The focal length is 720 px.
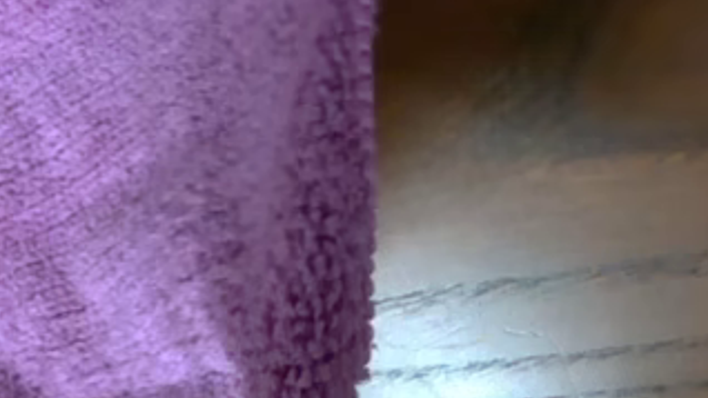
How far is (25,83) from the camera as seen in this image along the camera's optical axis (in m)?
0.16

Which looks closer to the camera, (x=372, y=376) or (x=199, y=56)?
(x=199, y=56)

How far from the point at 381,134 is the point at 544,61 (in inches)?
1.33

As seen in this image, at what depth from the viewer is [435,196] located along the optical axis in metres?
0.15

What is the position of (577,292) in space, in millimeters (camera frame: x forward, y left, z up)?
(149, -45, -19)

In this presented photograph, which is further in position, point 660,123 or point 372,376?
point 372,376

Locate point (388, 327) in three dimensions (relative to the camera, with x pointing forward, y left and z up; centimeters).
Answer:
(16.0, -0.7, -2.9)

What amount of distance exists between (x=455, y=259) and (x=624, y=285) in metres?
0.03

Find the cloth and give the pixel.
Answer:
(10,187)

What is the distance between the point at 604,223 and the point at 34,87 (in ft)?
0.41

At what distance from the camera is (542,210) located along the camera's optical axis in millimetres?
147

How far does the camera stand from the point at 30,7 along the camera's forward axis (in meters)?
0.15

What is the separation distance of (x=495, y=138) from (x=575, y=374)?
0.173 feet

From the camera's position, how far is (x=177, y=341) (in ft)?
0.51

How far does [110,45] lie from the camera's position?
5.94 inches

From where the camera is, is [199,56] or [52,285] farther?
[52,285]

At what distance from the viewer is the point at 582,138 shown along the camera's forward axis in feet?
0.46

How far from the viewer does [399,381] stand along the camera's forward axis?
163 millimetres
